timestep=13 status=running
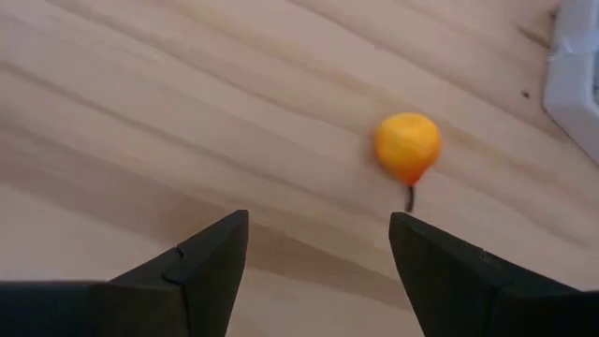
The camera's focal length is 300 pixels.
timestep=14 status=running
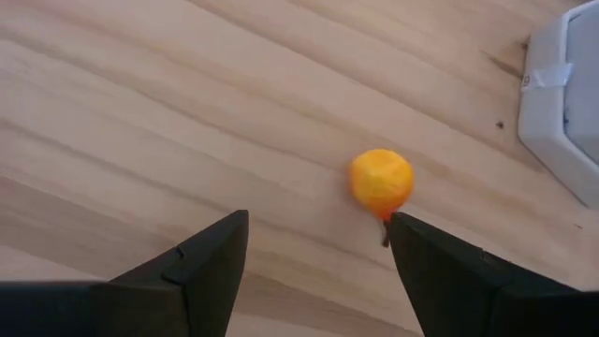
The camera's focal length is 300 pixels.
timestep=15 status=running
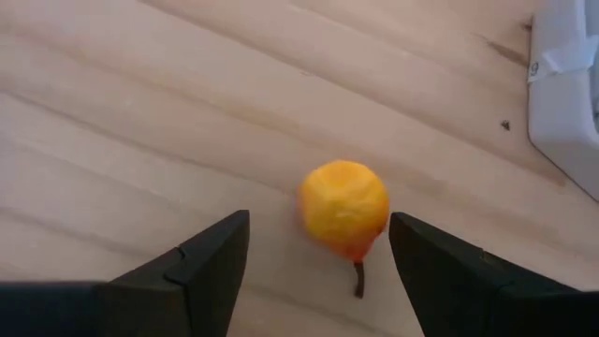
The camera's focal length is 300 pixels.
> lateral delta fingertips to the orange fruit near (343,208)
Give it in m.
0.004 m right.
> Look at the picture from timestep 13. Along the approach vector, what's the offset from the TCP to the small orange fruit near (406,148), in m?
About 0.045 m.
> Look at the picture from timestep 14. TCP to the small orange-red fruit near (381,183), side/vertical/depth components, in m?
0.029 m right; 0.000 m up; 0.035 m forward.
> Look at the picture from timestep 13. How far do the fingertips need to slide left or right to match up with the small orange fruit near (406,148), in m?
0.042 m right.
